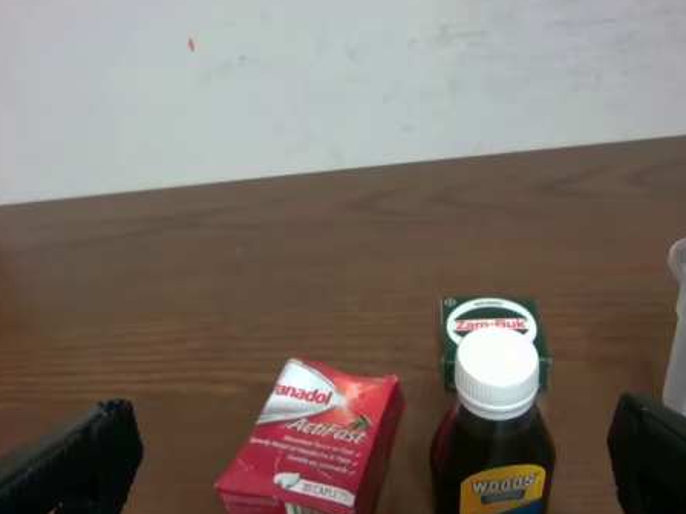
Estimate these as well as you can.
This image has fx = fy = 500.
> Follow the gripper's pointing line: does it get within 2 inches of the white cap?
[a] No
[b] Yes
a
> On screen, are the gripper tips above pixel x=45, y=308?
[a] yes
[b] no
b
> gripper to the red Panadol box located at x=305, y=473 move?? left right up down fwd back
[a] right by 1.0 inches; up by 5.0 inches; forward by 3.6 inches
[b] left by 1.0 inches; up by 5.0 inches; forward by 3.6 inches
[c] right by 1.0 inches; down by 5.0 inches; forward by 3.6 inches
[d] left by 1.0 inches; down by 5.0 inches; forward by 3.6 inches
d
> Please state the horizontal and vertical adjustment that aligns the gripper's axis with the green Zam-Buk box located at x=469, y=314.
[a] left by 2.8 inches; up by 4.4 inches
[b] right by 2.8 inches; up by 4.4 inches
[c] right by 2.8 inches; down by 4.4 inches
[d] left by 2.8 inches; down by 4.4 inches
c
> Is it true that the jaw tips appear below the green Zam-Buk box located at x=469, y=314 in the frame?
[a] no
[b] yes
b
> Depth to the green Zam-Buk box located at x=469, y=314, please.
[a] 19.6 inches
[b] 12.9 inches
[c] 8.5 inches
b
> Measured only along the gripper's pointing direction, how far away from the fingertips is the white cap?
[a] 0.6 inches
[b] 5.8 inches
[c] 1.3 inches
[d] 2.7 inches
d
